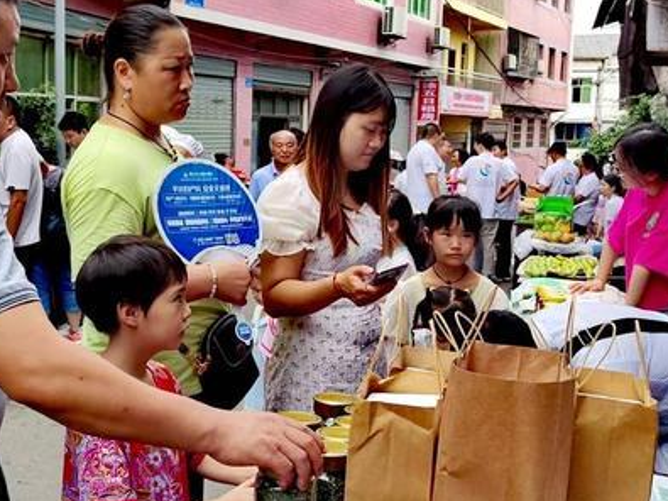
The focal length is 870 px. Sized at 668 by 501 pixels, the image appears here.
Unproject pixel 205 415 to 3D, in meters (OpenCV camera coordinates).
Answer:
(-0.19, 0.25, 1.30)

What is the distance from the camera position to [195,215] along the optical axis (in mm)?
2286

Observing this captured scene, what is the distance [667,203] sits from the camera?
3.91 meters

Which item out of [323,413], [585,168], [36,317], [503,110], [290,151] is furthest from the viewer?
[503,110]

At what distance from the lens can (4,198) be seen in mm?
5694

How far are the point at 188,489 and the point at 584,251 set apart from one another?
535 centimetres

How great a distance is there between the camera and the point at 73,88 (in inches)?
421

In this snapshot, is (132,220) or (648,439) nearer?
(648,439)

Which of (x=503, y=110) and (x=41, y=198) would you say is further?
(x=503, y=110)

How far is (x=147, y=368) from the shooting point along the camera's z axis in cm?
209

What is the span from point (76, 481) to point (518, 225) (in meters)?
9.22

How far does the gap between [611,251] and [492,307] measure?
1610 millimetres

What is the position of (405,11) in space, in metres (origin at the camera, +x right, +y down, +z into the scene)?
(1.54, -5.23, 19.13)

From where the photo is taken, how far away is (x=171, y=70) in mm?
2311

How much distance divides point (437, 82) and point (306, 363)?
20.8 meters

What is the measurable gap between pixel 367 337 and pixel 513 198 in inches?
298

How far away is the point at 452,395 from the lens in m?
1.31

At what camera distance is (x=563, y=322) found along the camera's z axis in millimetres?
2489

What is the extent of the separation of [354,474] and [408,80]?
70.5 feet

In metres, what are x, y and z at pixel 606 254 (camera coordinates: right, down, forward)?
(1.47, 0.02, 4.83)

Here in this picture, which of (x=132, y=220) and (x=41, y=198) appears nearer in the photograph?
(x=132, y=220)

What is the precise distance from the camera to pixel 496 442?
1.29 m

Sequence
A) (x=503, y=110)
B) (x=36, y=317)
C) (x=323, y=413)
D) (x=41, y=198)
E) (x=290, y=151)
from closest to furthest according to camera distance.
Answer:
(x=36, y=317), (x=323, y=413), (x=41, y=198), (x=290, y=151), (x=503, y=110)
